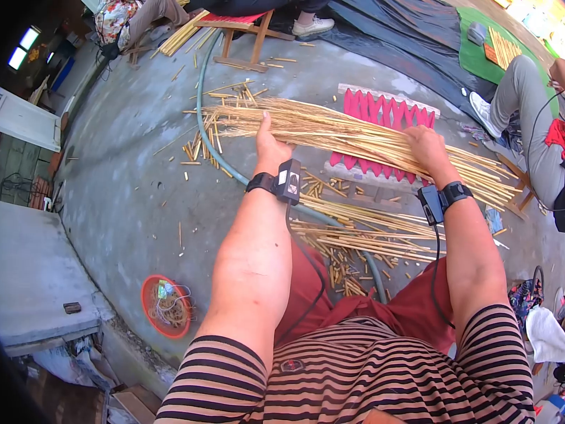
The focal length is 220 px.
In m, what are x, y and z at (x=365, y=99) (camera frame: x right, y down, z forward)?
(0.199, -0.278, 0.455)

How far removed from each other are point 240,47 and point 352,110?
0.830m

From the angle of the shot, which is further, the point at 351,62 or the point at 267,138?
the point at 351,62

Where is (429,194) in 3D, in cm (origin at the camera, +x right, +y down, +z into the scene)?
(25.5, -3.1, 31.4)

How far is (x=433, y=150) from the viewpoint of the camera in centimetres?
33.1

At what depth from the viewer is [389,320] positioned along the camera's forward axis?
14.88 inches

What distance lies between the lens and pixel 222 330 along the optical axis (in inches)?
6.90

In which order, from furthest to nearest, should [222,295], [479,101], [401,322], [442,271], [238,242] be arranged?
[479,101] > [401,322] > [442,271] > [238,242] > [222,295]

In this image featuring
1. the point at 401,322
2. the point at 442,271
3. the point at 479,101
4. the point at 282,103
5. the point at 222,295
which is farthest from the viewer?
the point at 479,101

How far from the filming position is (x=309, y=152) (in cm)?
75.8

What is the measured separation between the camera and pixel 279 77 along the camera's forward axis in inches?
32.64

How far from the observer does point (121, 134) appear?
0.993 meters

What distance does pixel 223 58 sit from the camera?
2.890 ft

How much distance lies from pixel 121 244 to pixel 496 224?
1755mm

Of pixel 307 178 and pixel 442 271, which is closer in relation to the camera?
pixel 442 271

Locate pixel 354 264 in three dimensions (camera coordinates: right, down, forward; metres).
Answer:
(0.243, 0.180, 0.701)

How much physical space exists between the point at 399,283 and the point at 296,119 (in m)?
0.641

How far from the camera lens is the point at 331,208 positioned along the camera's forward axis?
2.338 ft

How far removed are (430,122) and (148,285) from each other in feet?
3.717

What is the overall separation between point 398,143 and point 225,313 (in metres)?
0.468

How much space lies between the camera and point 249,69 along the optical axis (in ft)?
2.826

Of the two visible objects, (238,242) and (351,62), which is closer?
(238,242)

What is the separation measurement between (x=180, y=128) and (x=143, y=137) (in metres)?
0.281
